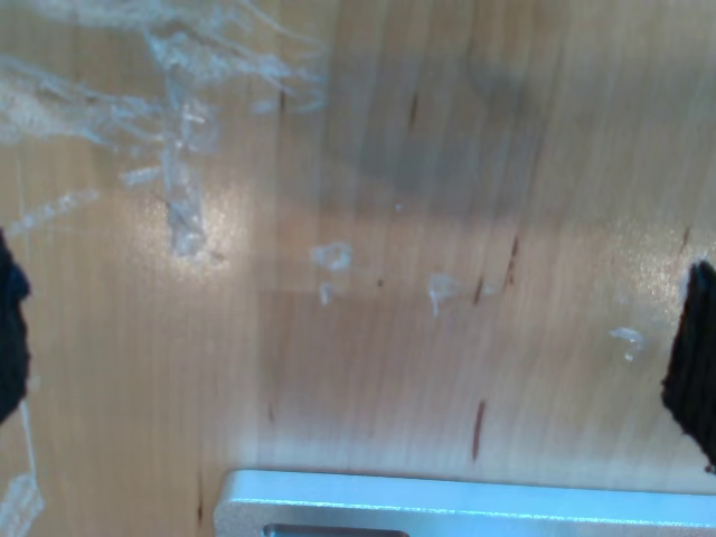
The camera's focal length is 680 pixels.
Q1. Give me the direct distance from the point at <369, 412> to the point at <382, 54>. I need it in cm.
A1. about 6.8 centimeters

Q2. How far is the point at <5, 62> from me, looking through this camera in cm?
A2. about 10.0 centimeters

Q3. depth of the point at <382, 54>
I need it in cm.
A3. about 9.8 centimeters

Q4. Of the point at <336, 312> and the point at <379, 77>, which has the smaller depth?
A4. the point at <379, 77>

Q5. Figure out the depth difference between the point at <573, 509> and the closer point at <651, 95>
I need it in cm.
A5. about 3.8 centimeters

